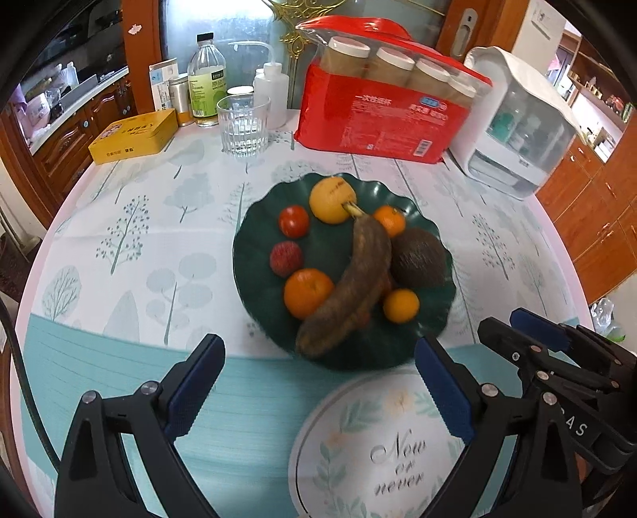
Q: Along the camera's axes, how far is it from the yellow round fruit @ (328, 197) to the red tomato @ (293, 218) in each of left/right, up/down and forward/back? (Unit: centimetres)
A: 3.7 left, 2.3 down and 0.3 forward
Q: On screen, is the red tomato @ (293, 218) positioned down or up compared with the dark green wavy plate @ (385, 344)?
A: up
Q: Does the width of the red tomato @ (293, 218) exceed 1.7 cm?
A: yes
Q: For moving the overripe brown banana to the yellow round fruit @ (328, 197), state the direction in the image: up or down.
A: up
